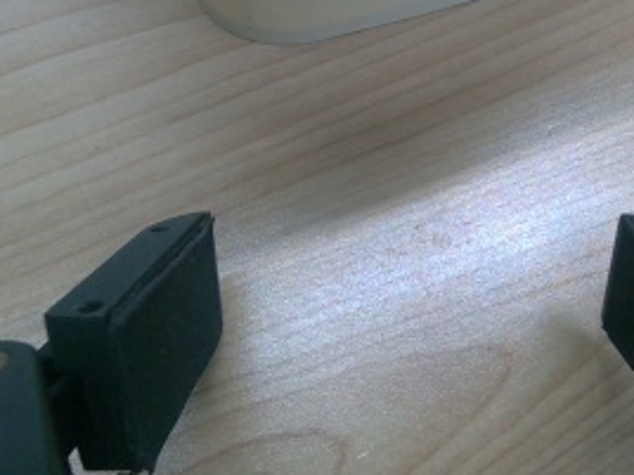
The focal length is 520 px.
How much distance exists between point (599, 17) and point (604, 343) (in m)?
0.10

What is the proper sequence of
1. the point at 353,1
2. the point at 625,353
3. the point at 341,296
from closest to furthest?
the point at 625,353 → the point at 341,296 → the point at 353,1

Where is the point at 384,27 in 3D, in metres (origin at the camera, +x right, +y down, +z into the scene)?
(0.019, -0.059, 0.145)

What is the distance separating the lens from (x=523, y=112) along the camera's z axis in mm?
130

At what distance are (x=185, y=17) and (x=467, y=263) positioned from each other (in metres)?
0.10

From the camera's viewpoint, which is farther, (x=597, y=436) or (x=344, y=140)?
(x=344, y=140)

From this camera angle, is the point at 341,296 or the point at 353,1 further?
the point at 353,1

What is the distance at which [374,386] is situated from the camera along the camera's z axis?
102 millimetres

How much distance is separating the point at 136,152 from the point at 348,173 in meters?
0.05

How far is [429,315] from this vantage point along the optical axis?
10.8 centimetres

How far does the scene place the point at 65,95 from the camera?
5.50 inches

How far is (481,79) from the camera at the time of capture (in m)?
0.14

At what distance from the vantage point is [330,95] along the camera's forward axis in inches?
5.33

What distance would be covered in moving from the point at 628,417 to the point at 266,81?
116 millimetres

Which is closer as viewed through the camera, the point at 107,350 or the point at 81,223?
the point at 107,350

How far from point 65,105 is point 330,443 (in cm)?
10.6

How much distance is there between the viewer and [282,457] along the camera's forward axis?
98mm

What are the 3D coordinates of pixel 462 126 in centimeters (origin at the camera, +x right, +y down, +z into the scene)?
(3.7, -2.9, 12.9)

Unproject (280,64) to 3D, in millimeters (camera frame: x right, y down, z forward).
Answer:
(-9, -46, 141)

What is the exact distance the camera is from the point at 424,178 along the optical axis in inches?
4.83

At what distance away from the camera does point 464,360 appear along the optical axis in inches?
4.06

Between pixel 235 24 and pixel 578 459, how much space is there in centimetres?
13.3

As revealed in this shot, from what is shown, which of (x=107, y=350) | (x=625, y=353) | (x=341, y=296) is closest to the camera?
(x=107, y=350)
